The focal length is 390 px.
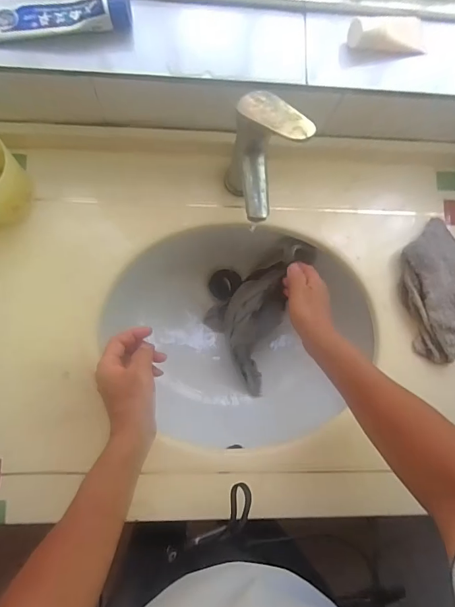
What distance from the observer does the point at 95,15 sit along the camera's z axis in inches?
17.16

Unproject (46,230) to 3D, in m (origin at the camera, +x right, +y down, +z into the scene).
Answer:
(-0.272, -0.108, 0.582)

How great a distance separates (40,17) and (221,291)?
0.462 meters

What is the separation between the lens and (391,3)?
19.67 inches

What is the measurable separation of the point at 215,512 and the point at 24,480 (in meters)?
0.263

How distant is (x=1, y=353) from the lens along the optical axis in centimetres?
52.1

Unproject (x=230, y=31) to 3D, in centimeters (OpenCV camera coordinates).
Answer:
(0.3, -37.4, 55.7)

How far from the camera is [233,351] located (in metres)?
0.650

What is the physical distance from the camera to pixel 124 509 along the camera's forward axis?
399 millimetres

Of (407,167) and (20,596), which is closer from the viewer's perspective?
(20,596)

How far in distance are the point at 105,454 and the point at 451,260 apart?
51.3cm

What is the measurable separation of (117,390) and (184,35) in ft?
1.611

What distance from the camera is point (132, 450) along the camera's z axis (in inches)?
16.32

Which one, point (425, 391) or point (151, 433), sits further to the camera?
point (425, 391)

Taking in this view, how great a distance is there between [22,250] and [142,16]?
0.359 meters

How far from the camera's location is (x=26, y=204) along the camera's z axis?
0.527 m

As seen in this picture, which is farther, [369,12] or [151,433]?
[369,12]

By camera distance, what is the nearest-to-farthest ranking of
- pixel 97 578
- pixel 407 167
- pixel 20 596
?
1. pixel 20 596
2. pixel 97 578
3. pixel 407 167

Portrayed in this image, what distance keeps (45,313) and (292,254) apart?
38.2 cm

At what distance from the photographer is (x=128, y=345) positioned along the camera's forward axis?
47.2cm

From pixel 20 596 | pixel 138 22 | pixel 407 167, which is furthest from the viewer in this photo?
pixel 407 167

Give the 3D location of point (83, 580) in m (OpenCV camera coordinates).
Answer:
(-0.133, 0.256, 0.345)

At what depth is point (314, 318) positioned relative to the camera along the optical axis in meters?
0.505
